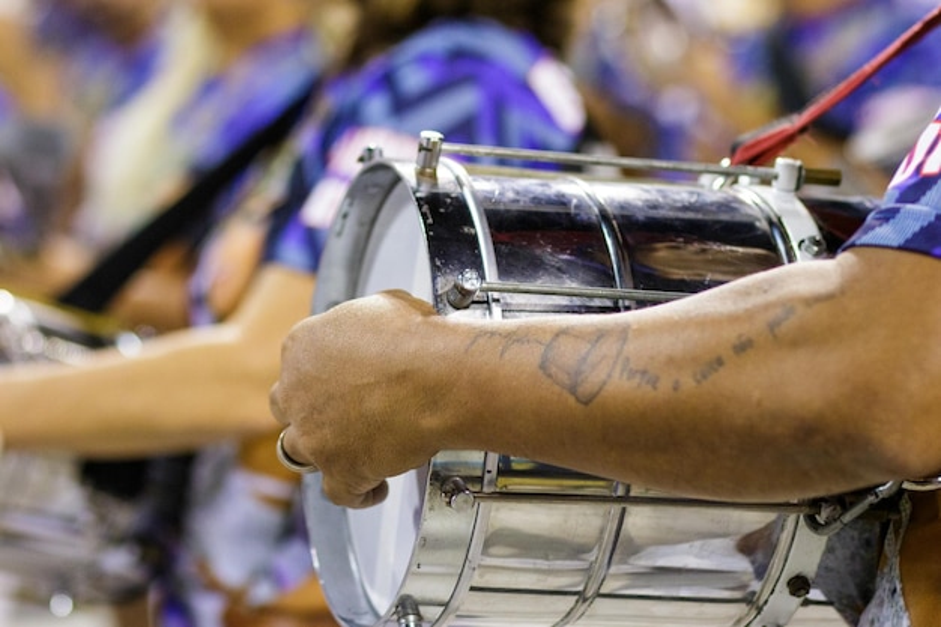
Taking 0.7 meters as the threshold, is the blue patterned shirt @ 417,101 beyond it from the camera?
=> yes
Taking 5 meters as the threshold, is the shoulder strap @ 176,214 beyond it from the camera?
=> no
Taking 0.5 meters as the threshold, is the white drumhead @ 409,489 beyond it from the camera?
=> yes
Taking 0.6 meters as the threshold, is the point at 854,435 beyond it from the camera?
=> yes
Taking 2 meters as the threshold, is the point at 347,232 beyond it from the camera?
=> no
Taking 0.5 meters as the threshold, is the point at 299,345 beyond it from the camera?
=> yes
